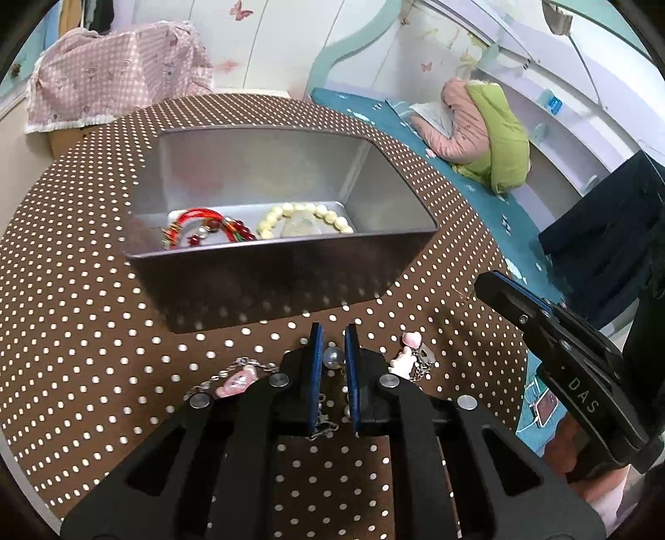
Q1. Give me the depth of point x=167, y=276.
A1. 7.8 centimeters

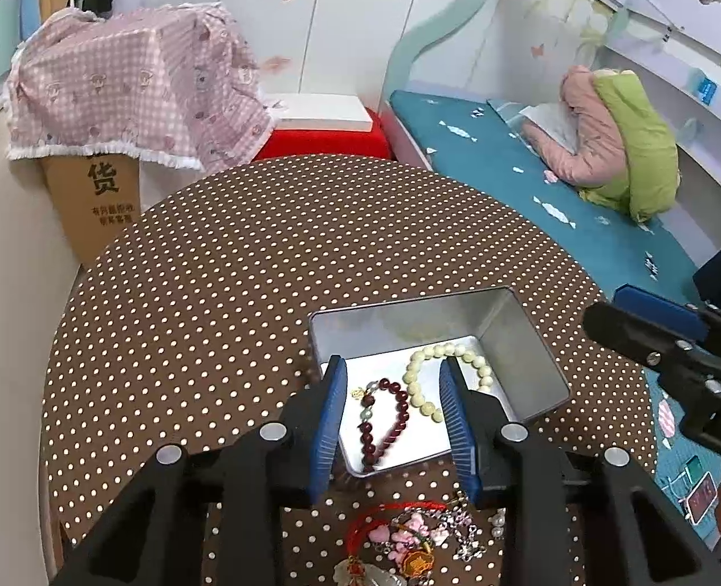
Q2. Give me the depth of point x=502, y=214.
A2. 41.2 centimeters

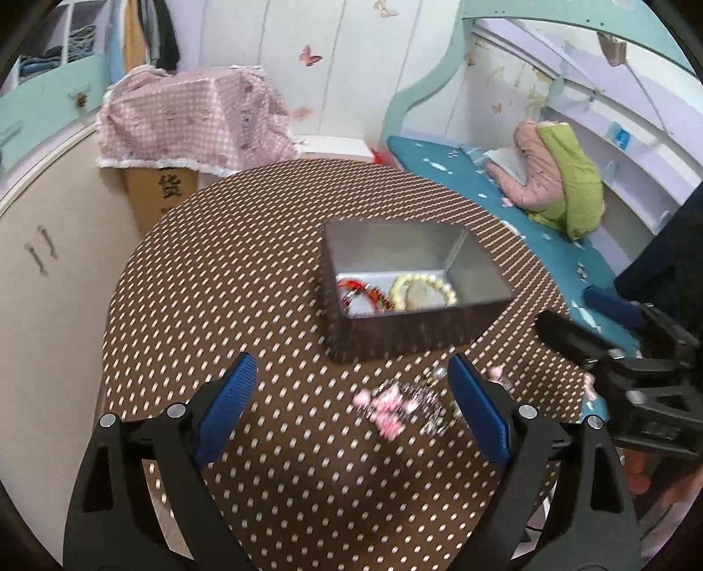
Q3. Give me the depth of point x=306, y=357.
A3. 20.2 centimeters

